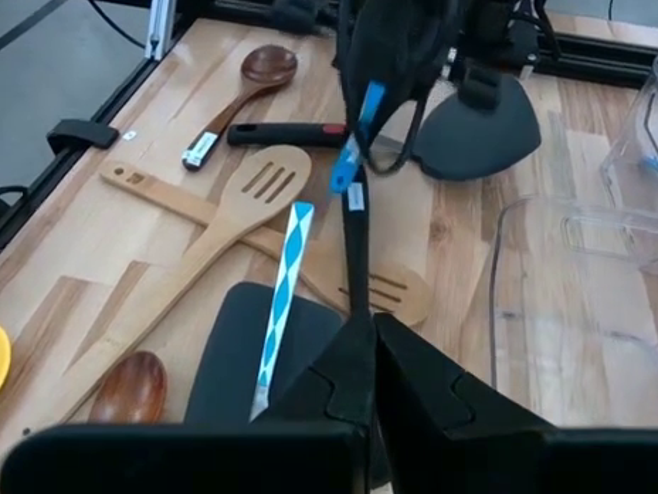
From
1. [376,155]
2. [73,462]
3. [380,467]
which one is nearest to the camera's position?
[73,462]

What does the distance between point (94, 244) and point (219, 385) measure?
0.17 meters

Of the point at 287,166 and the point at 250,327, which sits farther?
the point at 287,166

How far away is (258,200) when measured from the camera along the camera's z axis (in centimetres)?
38.0

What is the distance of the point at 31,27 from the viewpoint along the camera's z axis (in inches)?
86.71

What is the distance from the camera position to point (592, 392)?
30.8cm

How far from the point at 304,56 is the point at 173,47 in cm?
15.5

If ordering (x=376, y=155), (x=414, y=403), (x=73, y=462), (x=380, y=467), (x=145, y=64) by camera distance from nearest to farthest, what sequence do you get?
1. (x=73, y=462)
2. (x=414, y=403)
3. (x=380, y=467)
4. (x=376, y=155)
5. (x=145, y=64)

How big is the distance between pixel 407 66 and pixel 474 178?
0.475 feet

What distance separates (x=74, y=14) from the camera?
2.31 m

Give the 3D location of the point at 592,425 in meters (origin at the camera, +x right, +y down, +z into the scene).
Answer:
(0.169, 0.114, 0.294)

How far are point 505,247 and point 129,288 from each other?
0.30 metres

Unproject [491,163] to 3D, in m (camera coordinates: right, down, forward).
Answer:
(0.136, -0.069, 0.386)

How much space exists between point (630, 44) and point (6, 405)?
0.74 m

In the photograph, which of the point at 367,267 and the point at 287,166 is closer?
the point at 367,267

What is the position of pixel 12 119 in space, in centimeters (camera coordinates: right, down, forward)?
(-121.6, -48.7, 176.6)

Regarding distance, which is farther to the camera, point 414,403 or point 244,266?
point 244,266

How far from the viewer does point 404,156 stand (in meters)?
0.41

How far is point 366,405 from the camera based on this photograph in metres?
0.06

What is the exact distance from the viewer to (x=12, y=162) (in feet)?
5.31

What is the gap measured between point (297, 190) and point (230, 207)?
56 millimetres

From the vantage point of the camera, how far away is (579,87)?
1.789 ft

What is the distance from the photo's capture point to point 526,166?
1.473ft
